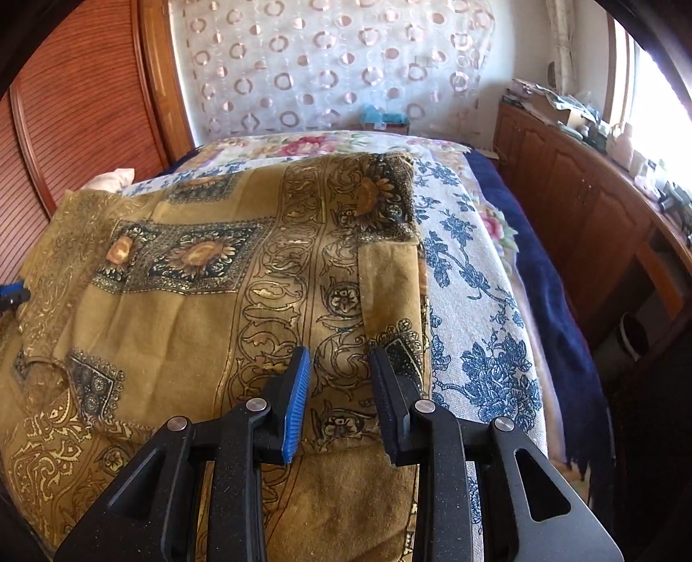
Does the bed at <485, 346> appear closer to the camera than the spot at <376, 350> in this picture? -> No.
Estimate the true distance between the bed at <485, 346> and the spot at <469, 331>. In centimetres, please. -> Roughly 1.3 centimetres.
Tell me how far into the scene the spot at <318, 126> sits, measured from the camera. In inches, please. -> Roughly 68.3 inches.
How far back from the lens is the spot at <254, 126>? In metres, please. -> Roughly 1.759 metres.
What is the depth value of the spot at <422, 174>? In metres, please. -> Roughly 0.272 metres.
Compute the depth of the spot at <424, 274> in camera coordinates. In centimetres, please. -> Roughly 16.3 centimetres.
